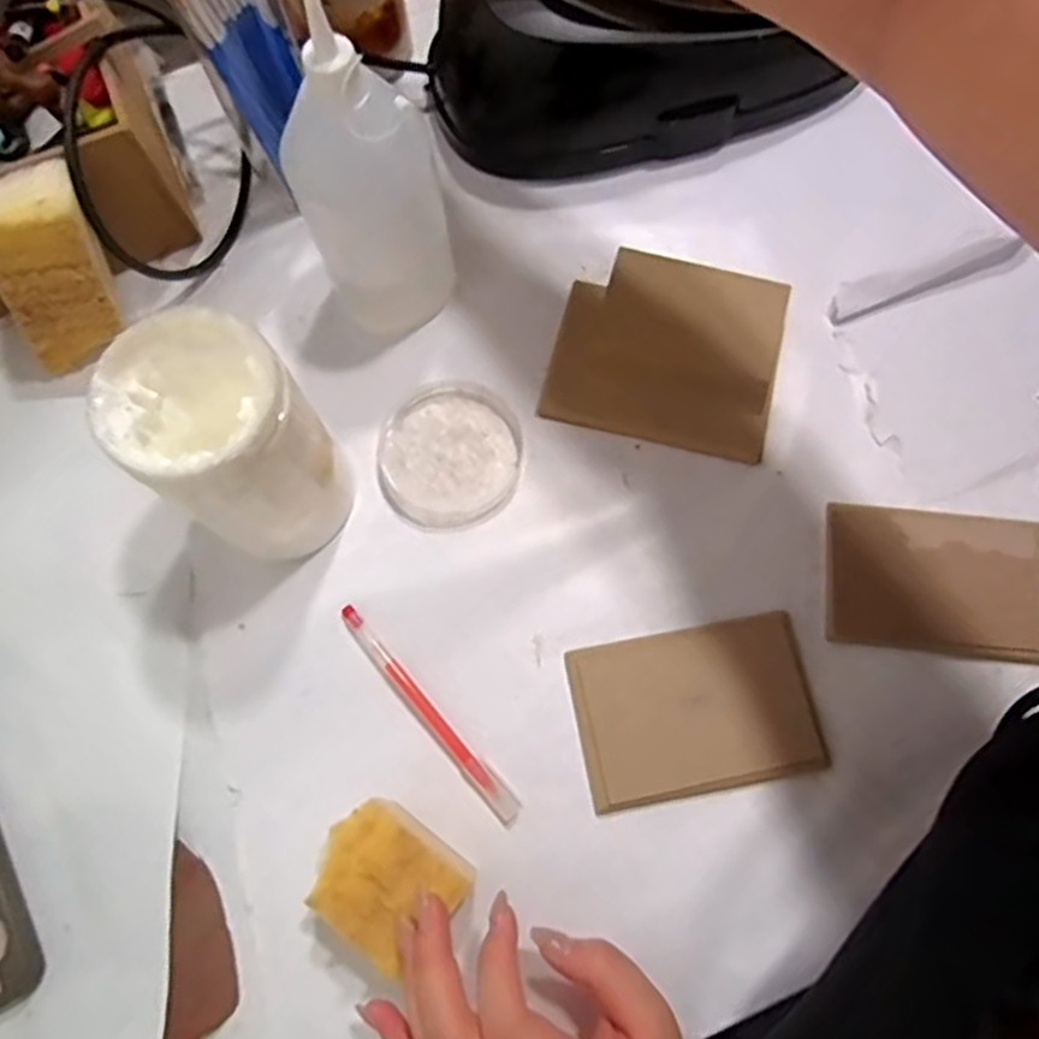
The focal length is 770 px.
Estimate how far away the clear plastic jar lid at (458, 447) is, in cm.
46.4
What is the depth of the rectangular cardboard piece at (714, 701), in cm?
41.6
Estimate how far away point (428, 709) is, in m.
0.412
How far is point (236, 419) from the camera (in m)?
0.354
